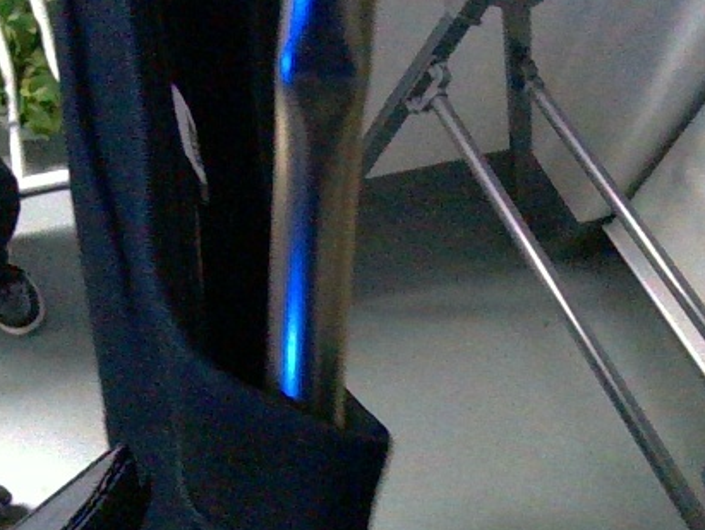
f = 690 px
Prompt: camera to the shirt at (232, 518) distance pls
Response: The distance from the camera to the shirt at (232, 518) comes out to 89 mm.

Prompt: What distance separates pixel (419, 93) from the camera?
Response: The camera sees pixel (419, 93) at a depth of 974 mm.

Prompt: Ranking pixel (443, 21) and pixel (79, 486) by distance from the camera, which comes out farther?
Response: Between pixel (443, 21) and pixel (79, 486), the one lying at greater depth is pixel (443, 21).

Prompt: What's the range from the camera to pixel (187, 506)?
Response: Looking through the camera, pixel (187, 506) is about 94 mm away.

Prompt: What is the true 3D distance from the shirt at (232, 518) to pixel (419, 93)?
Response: The vector from the shirt at (232, 518) to pixel (419, 93) has a length of 933 mm.

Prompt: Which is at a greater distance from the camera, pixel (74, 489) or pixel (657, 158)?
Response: Seen from the camera, of pixel (74, 489) and pixel (657, 158) the further one is pixel (657, 158).

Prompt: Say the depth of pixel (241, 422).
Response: Relative to the camera, pixel (241, 422) sits at a depth of 85 mm.

